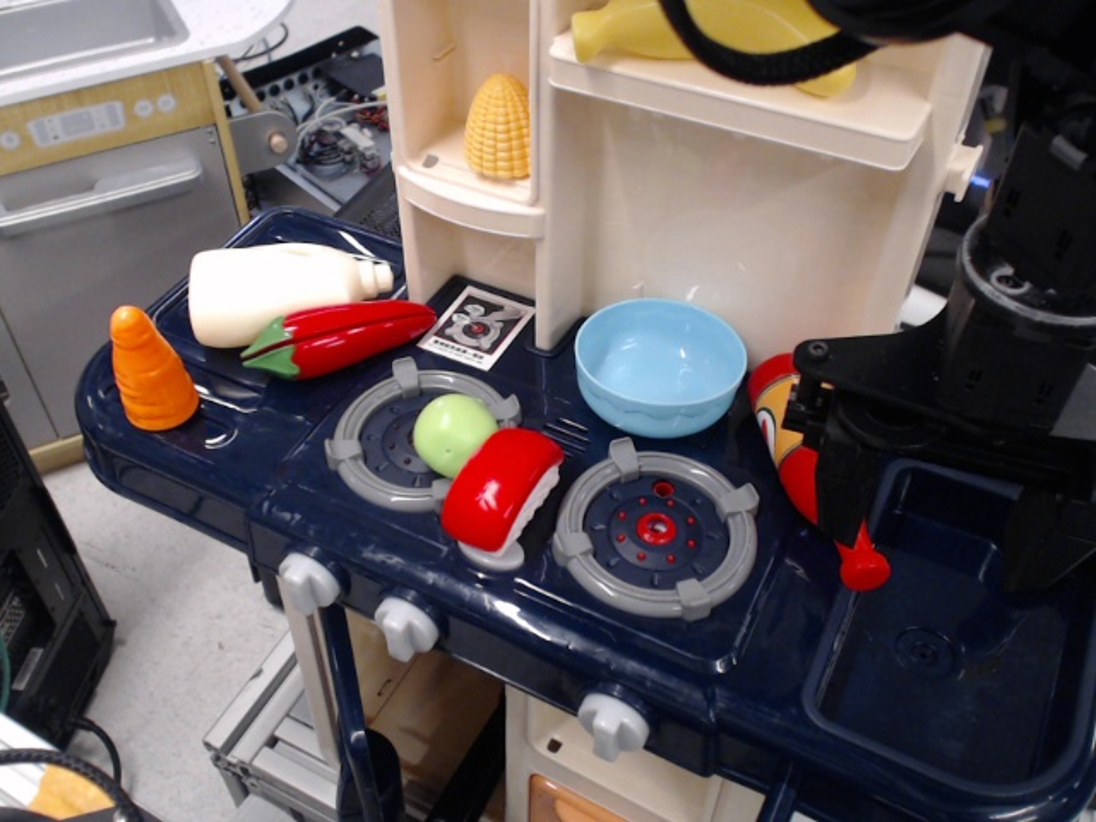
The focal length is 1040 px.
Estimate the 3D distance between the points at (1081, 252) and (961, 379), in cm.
4.9
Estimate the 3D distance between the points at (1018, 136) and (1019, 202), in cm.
1.6
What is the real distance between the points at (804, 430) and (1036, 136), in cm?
10.7
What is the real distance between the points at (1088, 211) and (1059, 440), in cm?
7.3
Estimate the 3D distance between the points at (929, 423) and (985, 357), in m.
0.042
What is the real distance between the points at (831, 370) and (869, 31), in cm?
13.8
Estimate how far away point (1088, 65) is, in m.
0.167
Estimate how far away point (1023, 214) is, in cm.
22.4
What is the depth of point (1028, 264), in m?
0.228
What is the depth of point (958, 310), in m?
0.265
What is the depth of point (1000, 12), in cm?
15.5
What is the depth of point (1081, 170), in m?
0.206
